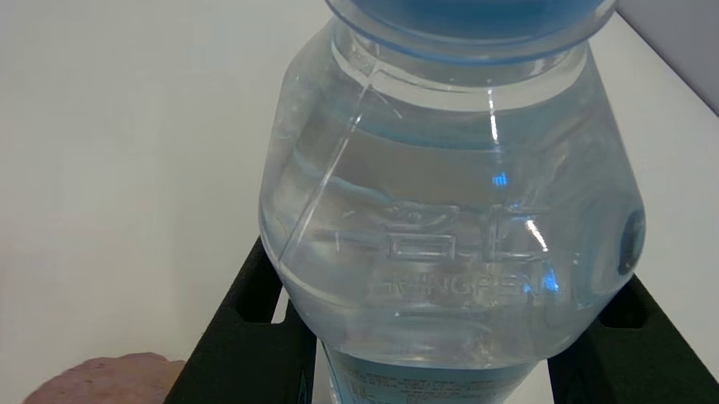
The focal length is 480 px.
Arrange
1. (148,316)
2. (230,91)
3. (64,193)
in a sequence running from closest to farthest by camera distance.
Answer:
(148,316), (64,193), (230,91)

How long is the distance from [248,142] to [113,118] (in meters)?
0.088

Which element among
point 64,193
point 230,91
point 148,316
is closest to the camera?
point 148,316

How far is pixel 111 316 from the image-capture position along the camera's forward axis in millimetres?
221

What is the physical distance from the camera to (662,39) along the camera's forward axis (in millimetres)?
320

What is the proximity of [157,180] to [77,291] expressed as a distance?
7.0cm

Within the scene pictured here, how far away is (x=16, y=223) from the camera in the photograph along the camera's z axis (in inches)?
9.89

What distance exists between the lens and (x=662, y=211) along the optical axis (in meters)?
0.251

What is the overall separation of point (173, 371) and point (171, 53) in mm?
250

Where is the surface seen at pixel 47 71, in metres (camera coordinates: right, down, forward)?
(-0.206, -0.087, 0.321)

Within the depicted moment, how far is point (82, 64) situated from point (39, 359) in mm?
204

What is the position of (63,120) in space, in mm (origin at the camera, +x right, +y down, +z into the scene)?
(-180, -50, 295)

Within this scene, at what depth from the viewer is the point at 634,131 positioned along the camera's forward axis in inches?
11.29

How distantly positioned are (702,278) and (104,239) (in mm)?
297

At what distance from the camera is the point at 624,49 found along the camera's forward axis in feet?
1.097

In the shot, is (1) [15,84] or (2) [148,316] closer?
(2) [148,316]

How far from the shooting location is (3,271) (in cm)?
23.5

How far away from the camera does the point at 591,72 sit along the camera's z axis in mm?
317

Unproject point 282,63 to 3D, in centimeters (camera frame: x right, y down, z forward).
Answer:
(-5.2, -9.5, 32.9)

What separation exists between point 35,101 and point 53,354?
17.4 cm

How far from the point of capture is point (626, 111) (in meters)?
0.297

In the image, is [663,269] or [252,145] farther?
[252,145]
